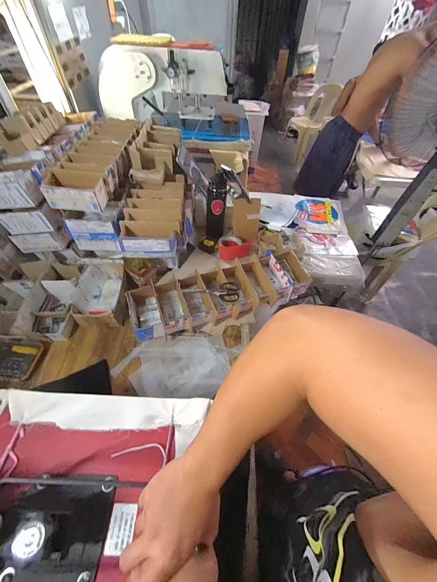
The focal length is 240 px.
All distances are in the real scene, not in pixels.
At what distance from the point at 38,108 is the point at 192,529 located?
4.145ft

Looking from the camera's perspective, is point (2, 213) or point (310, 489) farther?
point (2, 213)

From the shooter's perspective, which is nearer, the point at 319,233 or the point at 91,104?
the point at 319,233

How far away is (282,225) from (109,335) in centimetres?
86.9

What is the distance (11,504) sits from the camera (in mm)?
357

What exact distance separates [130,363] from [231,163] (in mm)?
1250

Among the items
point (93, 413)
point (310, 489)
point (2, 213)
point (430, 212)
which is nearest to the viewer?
point (93, 413)

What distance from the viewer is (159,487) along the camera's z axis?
30.2cm

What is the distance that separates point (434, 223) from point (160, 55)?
1927 millimetres

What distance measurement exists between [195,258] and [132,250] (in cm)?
31.6

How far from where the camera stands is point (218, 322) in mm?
816

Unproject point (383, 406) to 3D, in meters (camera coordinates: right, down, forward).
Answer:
(0.104, 0.073, 0.150)

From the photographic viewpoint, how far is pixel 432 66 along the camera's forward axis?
765 millimetres

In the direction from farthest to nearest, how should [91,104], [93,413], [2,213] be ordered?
[91,104]
[2,213]
[93,413]

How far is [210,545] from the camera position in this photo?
0.971ft

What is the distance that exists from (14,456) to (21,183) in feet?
2.249

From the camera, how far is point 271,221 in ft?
3.695

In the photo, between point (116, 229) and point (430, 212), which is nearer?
point (116, 229)

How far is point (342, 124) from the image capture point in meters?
1.519

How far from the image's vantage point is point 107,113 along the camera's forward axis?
4.329ft

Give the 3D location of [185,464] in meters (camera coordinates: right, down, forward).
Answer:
(-0.041, 0.219, 0.299)

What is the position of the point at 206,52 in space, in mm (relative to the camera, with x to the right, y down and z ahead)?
(-61, -1164, 1158)

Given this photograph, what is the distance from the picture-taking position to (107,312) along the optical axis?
2.385ft
